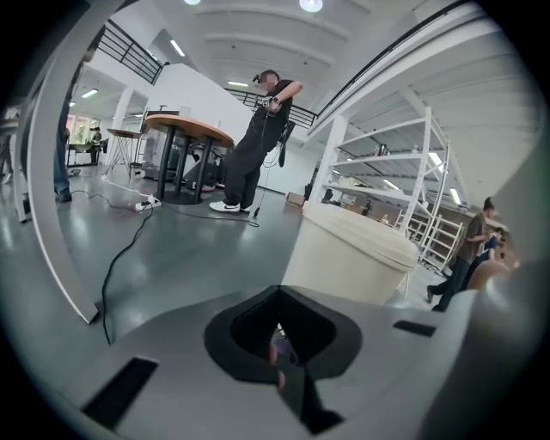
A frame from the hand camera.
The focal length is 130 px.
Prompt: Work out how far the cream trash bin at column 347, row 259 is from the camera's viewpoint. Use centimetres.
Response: about 21.0 centimetres

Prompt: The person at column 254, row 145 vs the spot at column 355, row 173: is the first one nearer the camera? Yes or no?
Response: yes

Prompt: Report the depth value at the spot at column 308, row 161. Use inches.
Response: about 223.3 inches

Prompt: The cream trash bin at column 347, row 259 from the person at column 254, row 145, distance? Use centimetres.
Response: about 120.0 centimetres

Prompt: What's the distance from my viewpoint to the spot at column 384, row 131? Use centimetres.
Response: about 116.3 centimetres

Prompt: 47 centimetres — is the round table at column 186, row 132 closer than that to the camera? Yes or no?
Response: no

